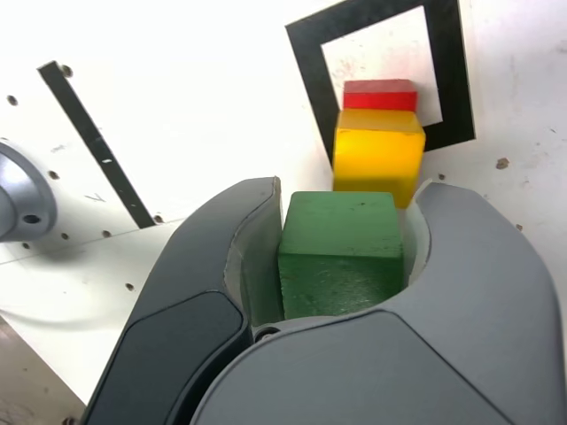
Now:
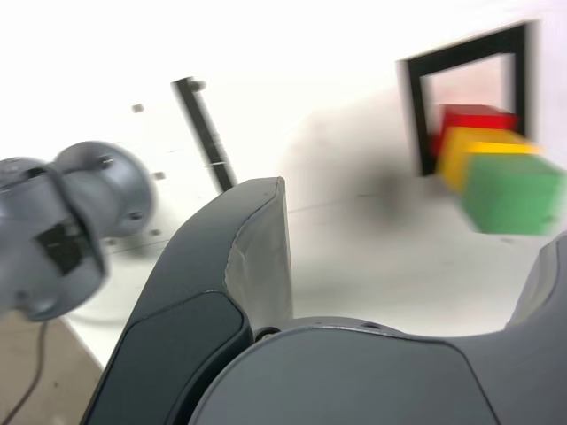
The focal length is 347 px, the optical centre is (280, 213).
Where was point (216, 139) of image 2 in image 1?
[98, 134]
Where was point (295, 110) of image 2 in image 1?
[176, 95]
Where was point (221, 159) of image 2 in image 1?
[108, 157]
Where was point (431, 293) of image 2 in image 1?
hidden
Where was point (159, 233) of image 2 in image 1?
[67, 237]
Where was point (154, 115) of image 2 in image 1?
[31, 107]
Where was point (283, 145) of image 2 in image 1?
[171, 138]
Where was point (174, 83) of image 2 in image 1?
[39, 70]
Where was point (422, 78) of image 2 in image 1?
[323, 47]
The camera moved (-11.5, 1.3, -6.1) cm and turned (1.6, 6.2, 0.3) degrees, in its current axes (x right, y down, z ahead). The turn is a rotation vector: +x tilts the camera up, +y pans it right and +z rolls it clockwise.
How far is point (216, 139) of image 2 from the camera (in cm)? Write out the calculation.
Match in image 1: (98, 134)
Lens distortion: small
Corrected for the turn = (98, 134) rotated by (-1.6, -6.2, -0.3) degrees = (48, 140)
Shift in x = 48 - 216 = -168 px
Pixels from centre = 48 - 280 = -232 px
Depth = (focal length · move right - pixels from centre · move ahead) / shift = (347 · (-11.5) - (-232) · (-6.1)) / (-168) = (-3990.5 - 1415.2) / (-168) = -5405.7 / (-168) = 32.2 cm
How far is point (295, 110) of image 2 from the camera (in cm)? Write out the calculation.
Match in image 1: (176, 95)
Lens distortion: small
Corrected for the turn = (176, 95) rotated by (-1.6, -6.2, -0.3) degrees = (134, 102)
Shift in x = 134 - 295 = -161 px
Pixels from centre = 134 - 280 = -146 px
Depth = (focal length · move right - pixels from centre · move ahead) / shift = (347 · (-11.5) - (-146) · (-6.1)) / (-161) = (-3990.5 - 890.6) / (-161) = -4881.1 / (-161) = 30.3 cm
